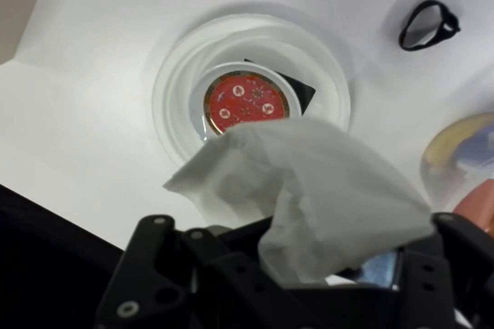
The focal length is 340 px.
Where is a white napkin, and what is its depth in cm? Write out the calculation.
Location: (320, 182)
Opposite edges: (225, 132), (373, 256)
Apparent size = sqrt((373 - 225)**2 + (256 - 132)**2) = 193 px
Real size ~ 7.6 cm
Distance = focal length * real size / apparent size = 340 * 7.6 / 193 = 13.4 cm
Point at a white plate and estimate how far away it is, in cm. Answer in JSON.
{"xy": [168, 91], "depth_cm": 26.6}
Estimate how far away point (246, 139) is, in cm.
14.6
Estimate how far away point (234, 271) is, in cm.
8.9
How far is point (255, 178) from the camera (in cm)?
14.8
